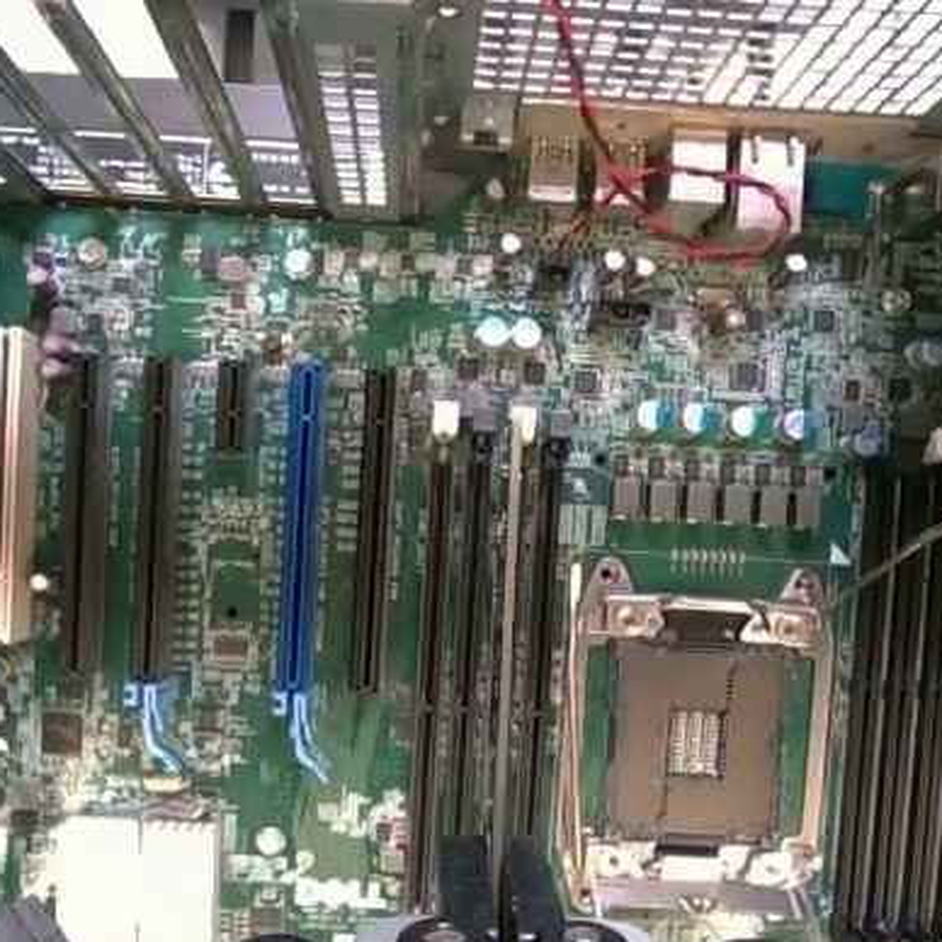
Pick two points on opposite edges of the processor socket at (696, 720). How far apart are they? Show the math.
Real size ≈ 8.2 cm
Endpoints: (689, 880), (703, 596)
Apparent size = √((703 - 689)² + (880 - 596)²) = 284 px
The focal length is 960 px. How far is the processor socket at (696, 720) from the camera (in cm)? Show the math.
Depth = focal length × real size / apparent size = 960 × 8.2 / 284 = 27.7 cm
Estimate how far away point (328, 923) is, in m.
0.276
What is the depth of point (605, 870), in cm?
27.3
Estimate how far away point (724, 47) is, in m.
0.202
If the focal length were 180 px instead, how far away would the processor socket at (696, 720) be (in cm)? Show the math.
Depth = focal length × real size / apparent size = 180 × 8.2 / 284 = 5.2 cm
